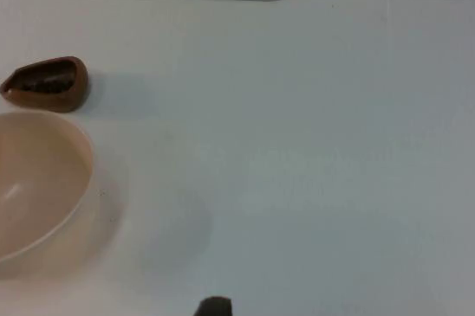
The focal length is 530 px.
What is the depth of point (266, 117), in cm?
56.8
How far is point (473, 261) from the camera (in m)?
0.44
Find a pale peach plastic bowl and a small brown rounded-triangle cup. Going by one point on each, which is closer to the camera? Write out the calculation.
Pale peach plastic bowl: at (35, 155), depth: about 48.9 cm
Small brown rounded-triangle cup: at (50, 84), depth: about 59.7 cm
Depths: 48.9 < 59.7
Closer to the camera: pale peach plastic bowl
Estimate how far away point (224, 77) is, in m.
0.61
